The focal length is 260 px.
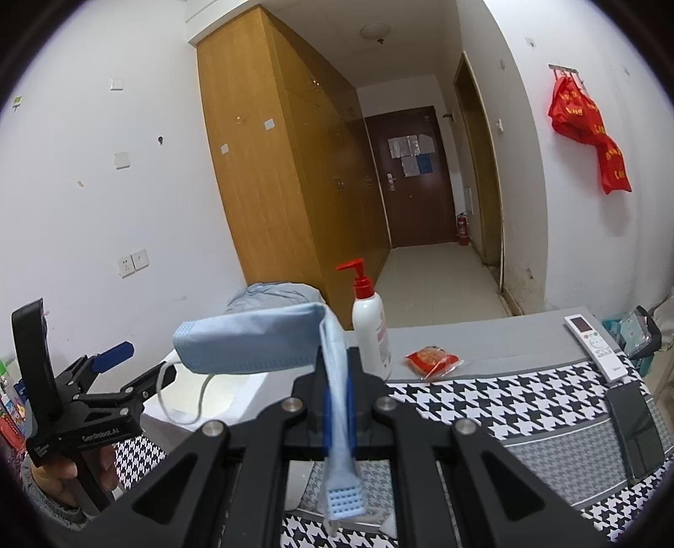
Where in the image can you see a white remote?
(594, 344)

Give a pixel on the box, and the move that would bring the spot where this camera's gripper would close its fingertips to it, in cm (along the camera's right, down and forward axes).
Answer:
[244, 392], offset (-8.0, 5.4, 6.9)

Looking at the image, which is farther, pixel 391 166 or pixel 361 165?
pixel 391 166

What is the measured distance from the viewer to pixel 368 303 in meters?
0.353

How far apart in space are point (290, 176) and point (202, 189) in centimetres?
57.5

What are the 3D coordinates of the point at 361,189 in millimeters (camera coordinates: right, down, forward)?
(257, -1036, 2610)

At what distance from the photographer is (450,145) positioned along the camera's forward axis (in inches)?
116.99

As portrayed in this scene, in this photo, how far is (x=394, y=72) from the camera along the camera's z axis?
2.511 metres

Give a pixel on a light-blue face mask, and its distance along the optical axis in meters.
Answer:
(253, 346), 0.122 meters

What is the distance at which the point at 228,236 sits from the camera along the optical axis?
1586 millimetres

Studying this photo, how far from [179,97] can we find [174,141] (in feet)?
1.179

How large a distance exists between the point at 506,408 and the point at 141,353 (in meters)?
1.356

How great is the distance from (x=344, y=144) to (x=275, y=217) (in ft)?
4.203

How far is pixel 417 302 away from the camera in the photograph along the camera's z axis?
2.160 meters

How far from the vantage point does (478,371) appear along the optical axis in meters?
0.350

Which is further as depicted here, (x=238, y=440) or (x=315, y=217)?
(x=315, y=217)

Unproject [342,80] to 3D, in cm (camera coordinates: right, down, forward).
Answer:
(6.3, -254.6, 243.4)

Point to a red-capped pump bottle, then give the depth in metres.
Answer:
(371, 329), 0.353 metres

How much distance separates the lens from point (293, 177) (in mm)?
1327

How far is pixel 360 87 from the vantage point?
297.8 centimetres

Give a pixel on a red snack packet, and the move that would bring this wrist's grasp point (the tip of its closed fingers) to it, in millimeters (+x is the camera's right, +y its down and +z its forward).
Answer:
(432, 358), offset (149, 77, 250)

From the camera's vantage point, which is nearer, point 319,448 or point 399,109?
point 319,448

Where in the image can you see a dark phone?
(636, 430)
